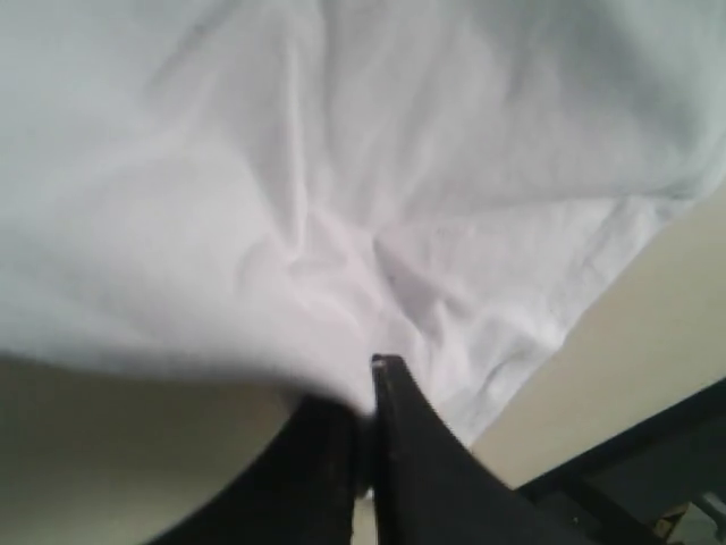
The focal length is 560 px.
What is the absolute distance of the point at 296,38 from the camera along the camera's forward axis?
0.379 feet

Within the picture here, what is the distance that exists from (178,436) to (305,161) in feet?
0.237

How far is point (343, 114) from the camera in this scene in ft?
0.427

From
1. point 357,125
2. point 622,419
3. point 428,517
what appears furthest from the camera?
point 622,419

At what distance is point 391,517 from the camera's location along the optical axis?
7.3 centimetres

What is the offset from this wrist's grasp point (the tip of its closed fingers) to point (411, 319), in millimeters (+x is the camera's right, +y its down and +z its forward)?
(13, -10, 46)

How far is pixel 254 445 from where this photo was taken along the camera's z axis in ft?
0.487

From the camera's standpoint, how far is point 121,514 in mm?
134

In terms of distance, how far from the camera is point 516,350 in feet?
0.638

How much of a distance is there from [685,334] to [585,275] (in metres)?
0.112

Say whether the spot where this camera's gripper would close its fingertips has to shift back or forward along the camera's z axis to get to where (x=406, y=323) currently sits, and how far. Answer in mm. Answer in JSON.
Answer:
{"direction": "forward", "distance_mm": 45}

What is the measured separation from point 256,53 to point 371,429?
7.7 centimetres

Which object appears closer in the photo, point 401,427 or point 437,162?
point 401,427

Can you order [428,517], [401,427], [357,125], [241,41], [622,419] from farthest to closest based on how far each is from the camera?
[622,419] > [357,125] > [241,41] > [401,427] > [428,517]

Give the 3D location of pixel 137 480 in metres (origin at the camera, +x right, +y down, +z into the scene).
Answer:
(-0.053, 0.055, 0.133)

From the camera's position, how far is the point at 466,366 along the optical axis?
0.184 m

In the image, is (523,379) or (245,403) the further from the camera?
(523,379)

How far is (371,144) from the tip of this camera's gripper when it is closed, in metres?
0.060

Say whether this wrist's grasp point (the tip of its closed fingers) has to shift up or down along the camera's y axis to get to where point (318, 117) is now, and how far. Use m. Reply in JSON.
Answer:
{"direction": "up", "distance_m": 0.062}

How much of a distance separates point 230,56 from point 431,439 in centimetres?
8.1

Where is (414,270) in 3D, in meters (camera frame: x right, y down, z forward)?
(0.016, 0.007, 0.162)

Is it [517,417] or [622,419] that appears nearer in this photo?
[517,417]

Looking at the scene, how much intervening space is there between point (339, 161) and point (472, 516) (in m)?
0.090

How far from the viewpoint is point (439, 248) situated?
16.4 centimetres

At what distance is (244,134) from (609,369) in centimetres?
19.9

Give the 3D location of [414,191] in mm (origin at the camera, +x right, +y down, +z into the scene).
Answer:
(15, -15, 151)

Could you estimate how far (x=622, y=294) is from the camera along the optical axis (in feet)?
0.744
